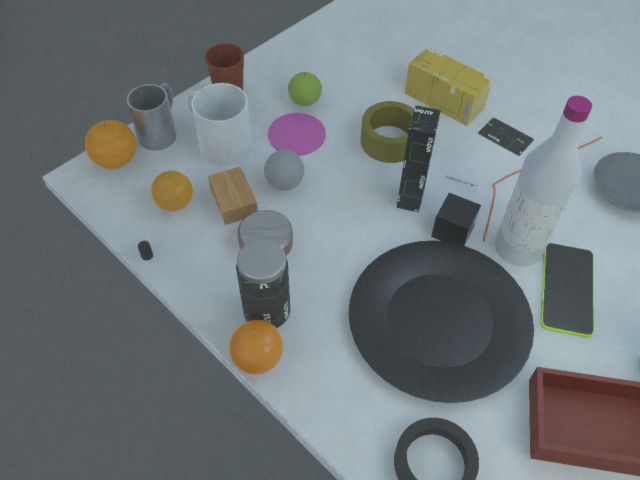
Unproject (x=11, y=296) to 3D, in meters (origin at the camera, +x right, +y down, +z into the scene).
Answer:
(-0.806, 0.148, 1.771)

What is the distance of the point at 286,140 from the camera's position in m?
1.194

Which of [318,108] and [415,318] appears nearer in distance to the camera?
[415,318]

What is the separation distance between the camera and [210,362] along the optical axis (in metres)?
1.666

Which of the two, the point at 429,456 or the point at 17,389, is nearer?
the point at 429,456

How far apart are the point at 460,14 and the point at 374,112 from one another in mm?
397

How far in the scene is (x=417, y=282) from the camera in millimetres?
1024

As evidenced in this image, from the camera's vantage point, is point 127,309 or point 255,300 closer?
point 255,300

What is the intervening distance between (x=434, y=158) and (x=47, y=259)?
3.822ft

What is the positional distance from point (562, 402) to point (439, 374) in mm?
167

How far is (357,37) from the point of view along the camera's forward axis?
1368 mm

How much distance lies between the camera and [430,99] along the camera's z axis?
123.8 centimetres

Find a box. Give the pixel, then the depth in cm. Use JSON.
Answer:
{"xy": [447, 85], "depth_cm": 118.9}

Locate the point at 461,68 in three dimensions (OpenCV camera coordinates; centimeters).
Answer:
(25.2, -30.5, 120.6)

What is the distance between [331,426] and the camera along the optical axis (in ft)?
2.940

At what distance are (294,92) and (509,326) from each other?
556mm

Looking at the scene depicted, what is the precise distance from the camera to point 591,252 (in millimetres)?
1053

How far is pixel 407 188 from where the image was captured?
1.067 metres
